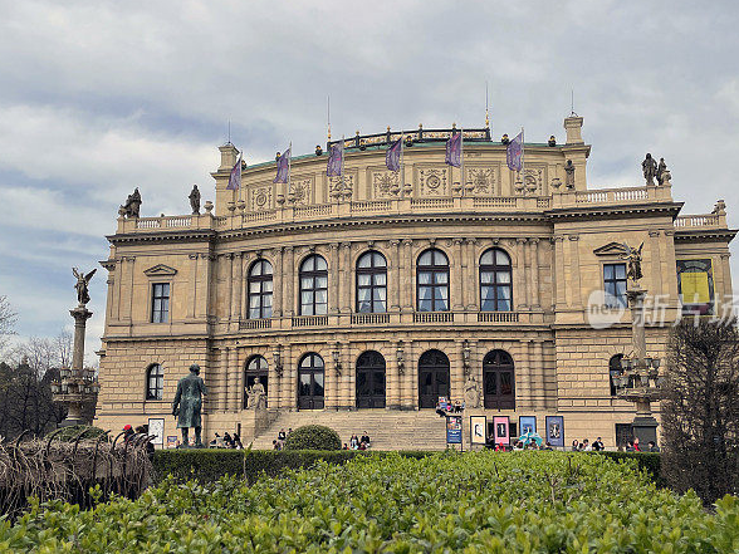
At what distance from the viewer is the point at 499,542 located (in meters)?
3.81

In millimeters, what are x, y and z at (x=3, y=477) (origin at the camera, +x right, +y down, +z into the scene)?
(-4925, 2702, 8698)

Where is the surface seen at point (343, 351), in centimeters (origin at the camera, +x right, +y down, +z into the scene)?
(-177, 508, 4488)

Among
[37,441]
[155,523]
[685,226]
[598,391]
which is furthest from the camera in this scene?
[685,226]

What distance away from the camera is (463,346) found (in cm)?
4383

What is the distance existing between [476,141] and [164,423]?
32.0 m

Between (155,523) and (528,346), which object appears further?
(528,346)

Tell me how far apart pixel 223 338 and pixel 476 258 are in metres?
19.1

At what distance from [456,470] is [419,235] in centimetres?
3646

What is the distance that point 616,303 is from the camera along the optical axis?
42.9 metres

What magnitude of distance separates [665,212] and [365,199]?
21.5m

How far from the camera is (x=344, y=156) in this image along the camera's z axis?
2097 inches

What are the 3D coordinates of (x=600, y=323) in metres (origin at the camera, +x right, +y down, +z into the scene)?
(14.78, 3.00, 42.36)

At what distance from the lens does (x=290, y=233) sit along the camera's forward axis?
158 ft

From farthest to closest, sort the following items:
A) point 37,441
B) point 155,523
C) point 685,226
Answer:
point 685,226 > point 37,441 > point 155,523

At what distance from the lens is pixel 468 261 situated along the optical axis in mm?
45359

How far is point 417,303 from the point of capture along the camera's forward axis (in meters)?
45.7

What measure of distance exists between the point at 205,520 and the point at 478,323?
130 feet

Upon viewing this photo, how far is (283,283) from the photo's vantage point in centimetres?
4776

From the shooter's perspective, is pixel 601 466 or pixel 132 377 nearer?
pixel 601 466

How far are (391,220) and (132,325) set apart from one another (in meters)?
20.7

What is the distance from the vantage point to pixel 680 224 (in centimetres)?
4992
